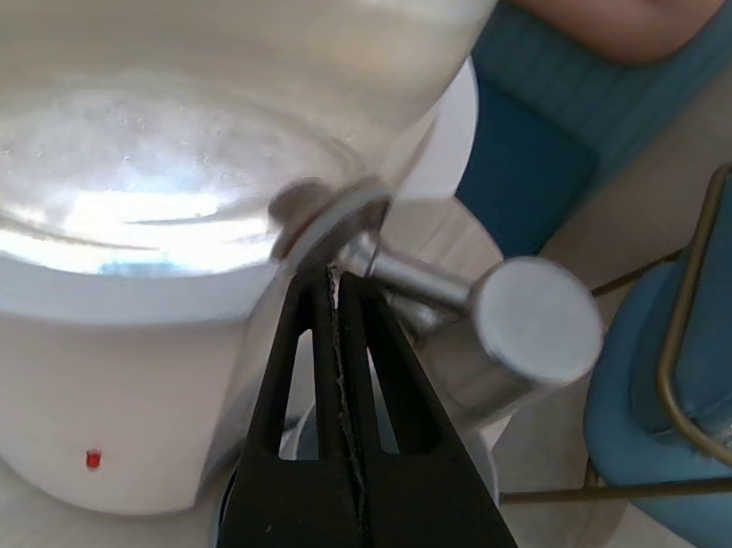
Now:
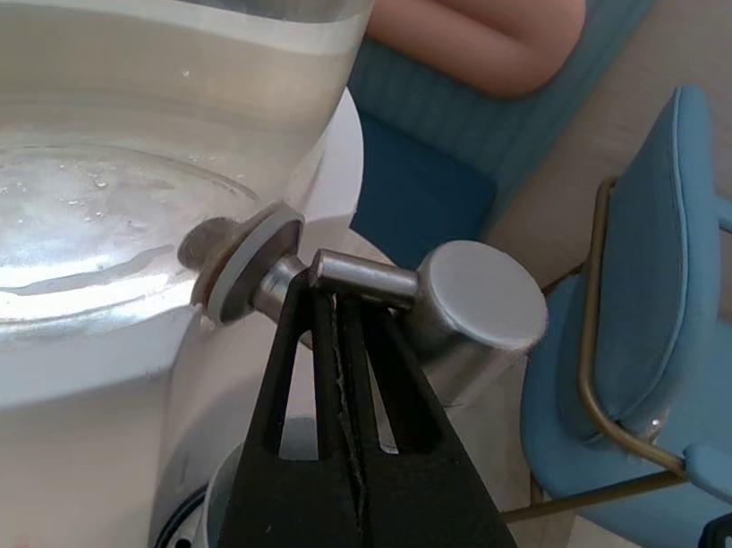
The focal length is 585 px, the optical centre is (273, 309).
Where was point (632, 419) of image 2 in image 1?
[709, 419]
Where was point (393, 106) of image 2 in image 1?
[499, 63]
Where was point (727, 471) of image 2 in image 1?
out of view
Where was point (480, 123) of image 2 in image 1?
[592, 89]
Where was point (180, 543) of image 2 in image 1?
hidden
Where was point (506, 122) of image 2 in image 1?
[622, 91]
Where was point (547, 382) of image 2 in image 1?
[621, 369]
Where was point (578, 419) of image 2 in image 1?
[649, 411]
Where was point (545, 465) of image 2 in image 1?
[605, 451]
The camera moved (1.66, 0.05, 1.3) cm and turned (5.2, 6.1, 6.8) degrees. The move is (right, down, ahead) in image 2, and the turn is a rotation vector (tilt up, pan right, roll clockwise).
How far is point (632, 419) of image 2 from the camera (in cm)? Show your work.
In image 1: (709, 419)
Lens distortion: small
With the camera's turn undone = (709, 419) rotated by (-5.2, -6.1, -6.8) degrees = (637, 419)
Disparity in x = 637 - 632 = 5 px, too small to triangulate
Depth ~ 65.0 cm
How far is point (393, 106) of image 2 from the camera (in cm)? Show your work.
In image 1: (499, 63)
Lens distortion: small
With the camera's turn undone = (499, 63) rotated by (-5.2, -6.1, -6.8) degrees = (399, 110)
Disparity in x = 399 - 393 = 6 px, too small to triangulate
Depth ~ 113.4 cm
